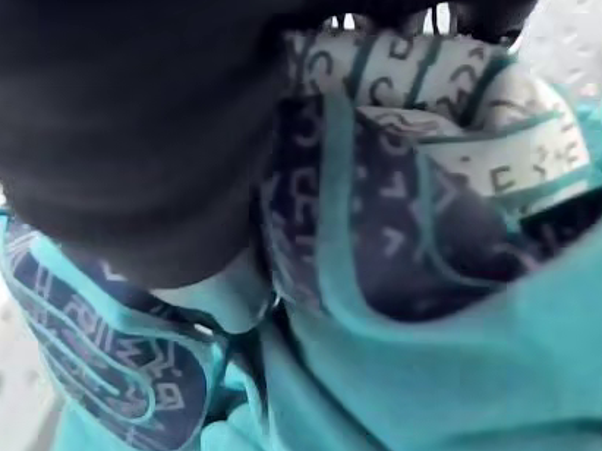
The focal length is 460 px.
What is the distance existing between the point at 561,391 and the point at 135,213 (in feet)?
0.25

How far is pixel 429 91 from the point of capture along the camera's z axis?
3.22 inches

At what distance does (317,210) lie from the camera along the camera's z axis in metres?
0.07

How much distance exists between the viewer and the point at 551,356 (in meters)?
0.08

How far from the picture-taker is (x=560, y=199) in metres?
0.08

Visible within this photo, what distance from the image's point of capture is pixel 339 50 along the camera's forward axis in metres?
0.08

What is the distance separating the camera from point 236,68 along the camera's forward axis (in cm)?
6.2

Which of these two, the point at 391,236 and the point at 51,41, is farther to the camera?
the point at 391,236

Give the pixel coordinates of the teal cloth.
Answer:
[555,331]

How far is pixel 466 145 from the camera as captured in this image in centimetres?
7.9

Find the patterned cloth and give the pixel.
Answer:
[407,172]

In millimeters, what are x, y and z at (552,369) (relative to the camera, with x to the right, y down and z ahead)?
(42, 24, 78)

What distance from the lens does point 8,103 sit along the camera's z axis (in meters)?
0.05

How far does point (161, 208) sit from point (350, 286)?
32 mm

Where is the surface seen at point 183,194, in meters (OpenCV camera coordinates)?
(-0.018, -0.005, 0.069)

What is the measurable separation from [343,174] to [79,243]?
0.04m

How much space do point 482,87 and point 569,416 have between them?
5.8 centimetres

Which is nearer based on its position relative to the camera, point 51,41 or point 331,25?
point 51,41
